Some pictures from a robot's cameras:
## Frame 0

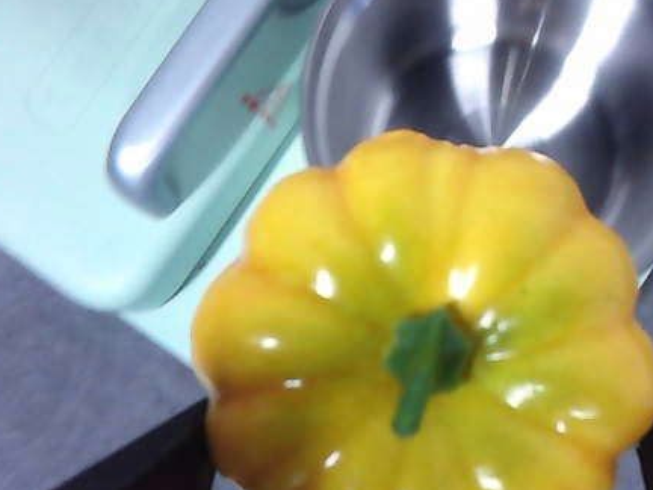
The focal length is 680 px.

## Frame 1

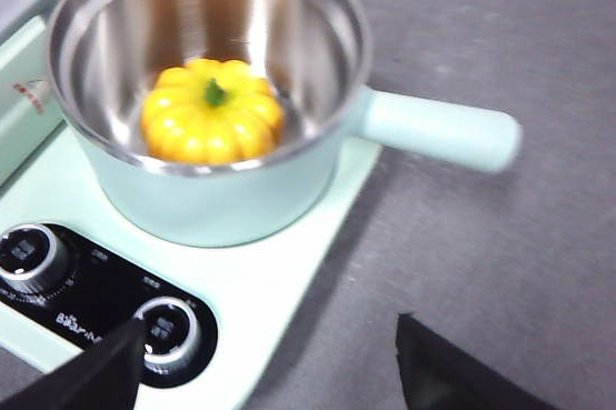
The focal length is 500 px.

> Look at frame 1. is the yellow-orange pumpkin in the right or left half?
Left
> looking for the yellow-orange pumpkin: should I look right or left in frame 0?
Right
